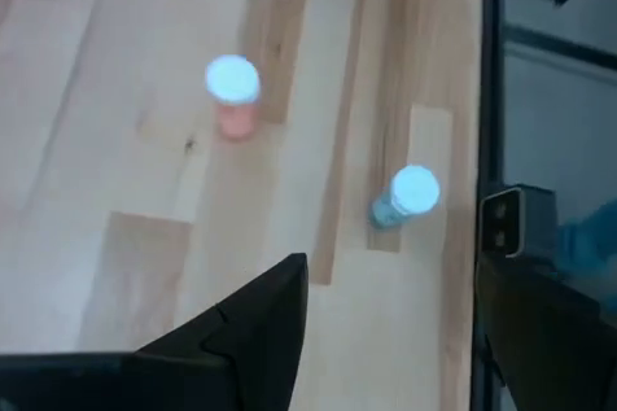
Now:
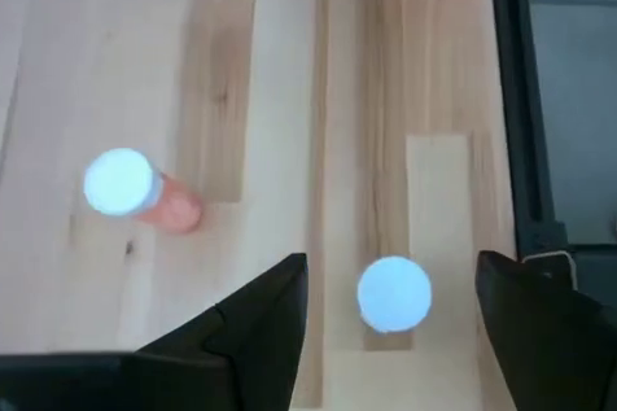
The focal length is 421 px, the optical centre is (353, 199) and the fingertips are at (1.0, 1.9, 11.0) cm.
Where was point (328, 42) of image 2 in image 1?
[362, 25]
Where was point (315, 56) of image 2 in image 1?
[352, 33]
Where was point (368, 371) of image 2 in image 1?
[367, 267]
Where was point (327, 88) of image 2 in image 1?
[358, 58]
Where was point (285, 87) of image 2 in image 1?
[327, 51]
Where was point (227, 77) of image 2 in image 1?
[282, 34]
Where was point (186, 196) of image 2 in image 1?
[247, 110]
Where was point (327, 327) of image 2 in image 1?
[340, 225]
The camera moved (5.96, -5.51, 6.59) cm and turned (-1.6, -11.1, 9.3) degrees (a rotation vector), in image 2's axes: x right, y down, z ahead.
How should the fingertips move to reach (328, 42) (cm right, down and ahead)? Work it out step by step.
Match in image 1: (362, 25)
Lens distortion: small
With the camera's turn undone = (362, 25) rotated by (1.6, 11.1, -9.3) degrees = (415, 2)
Disparity in x = 415 - 328 = 87 px
Pixels from centre = 415 - 353 = 62 px
Depth = (focal length × move right - pixels from centre × move ahead) / disparity = (421 × 5.96 - 62 × 6.59) / 87 = (2509.16 - 408.58) / 87 = 2100.58 / 87 = 24.1 cm
Right of the camera = (x - centre x) × depth / focal length = (328 - 353) × 24.1 / 421 = -1.4 cm
Down from the camera = (y - centre y) × depth / focal length = (42 - 199) × 24.1 / 421 = -9.0 cm
From the fingertips = (right, down, depth) - fingertips = (-1.4, -9.0, 24.1) - (1.0, 1.9, 11.0) = (-2.4, -10.9, 13.1) cm
Would closing now pinch that exact spot? no
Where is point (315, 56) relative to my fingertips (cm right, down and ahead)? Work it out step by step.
Match in image 1: (352, 33)
Lens distortion: small
With the camera's turn undone = (352, 33) rotated by (1.6, 11.1, -9.3) degrees = (406, 13)
Disparity in x = 406 - 315 = 91 px
Pixels from centre = 406 - 353 = 53 px
Depth = (focal length × move right - pixels from centre × move ahead) / disparity = (421 × 5.96 - 53 × 6.59) / 91 = (2509.16 - 349.27) / 91 = 2159.89 / 91 = 23.7 cm
Right of the camera = (x - centre x) × depth / focal length = (315 - 353) × 23.7 / 421 = -2.1 cm
Down from the camera = (y - centre y) × depth / focal length = (56 - 199) × 23.7 / 421 = -8.1 cm
From the fingertips = (right, down, depth) - fingertips = (-2.1, -8.1, 23.7) - (1.0, 1.9, 11.0) = (-3.1, -10.0, 12.7) cm
Would closing now pinch that exact spot? no
